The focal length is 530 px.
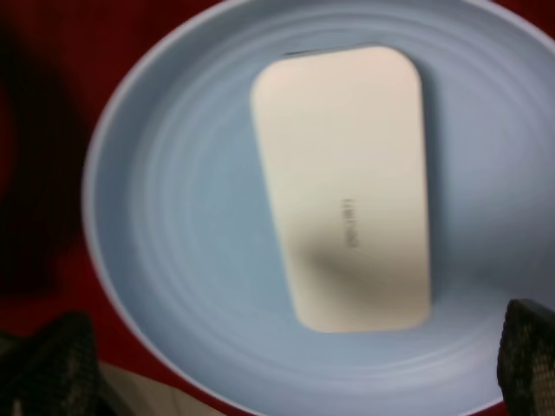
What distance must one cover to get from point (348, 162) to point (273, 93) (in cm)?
3.9

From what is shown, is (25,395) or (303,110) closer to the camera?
(25,395)

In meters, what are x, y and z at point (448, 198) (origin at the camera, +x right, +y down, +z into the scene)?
(0.073, -0.005, 0.230)

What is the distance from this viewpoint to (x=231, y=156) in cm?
22.9

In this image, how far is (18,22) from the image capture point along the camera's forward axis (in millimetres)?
213

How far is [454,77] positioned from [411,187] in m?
0.044

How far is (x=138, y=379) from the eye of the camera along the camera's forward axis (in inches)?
12.40

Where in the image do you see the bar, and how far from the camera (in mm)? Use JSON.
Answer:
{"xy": [346, 187], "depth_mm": 207}

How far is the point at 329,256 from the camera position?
22.4 centimetres

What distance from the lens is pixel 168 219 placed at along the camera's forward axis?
0.247 meters

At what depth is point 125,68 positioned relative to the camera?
0.219 metres

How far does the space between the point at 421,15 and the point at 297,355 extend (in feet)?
0.588

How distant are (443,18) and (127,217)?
154 mm

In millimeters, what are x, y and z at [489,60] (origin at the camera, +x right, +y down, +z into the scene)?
(76, -53, 192)

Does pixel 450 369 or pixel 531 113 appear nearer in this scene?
pixel 531 113

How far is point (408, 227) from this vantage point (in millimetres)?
214

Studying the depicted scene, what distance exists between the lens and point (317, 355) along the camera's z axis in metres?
0.280

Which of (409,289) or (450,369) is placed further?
(450,369)
